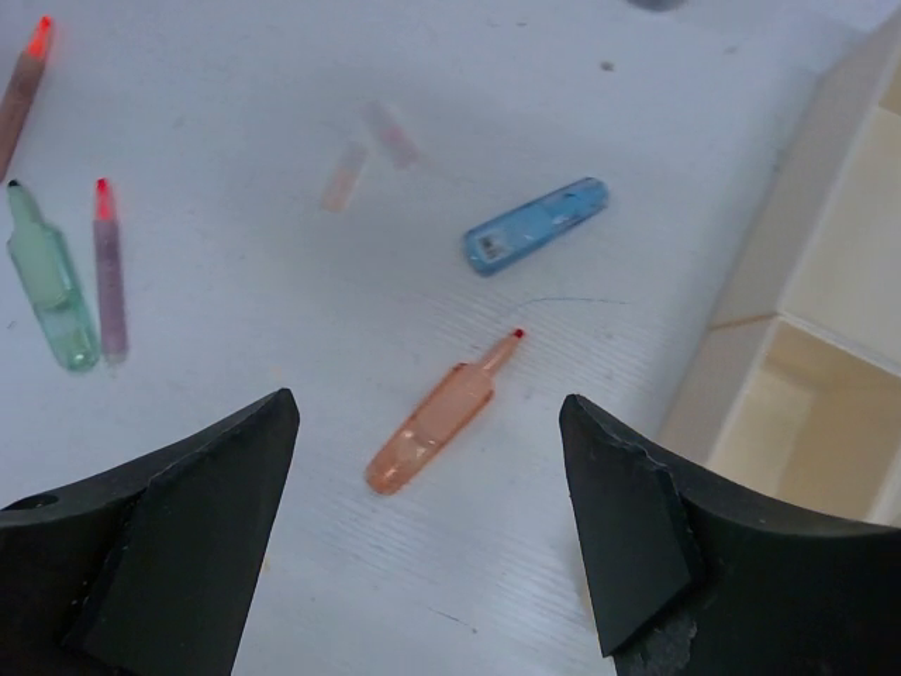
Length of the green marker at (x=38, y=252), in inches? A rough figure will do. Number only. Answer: 5
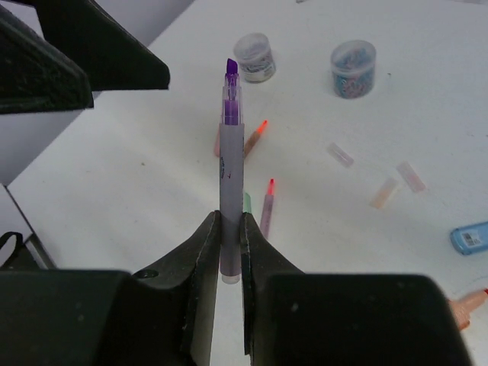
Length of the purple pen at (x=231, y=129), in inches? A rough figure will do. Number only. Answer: 4
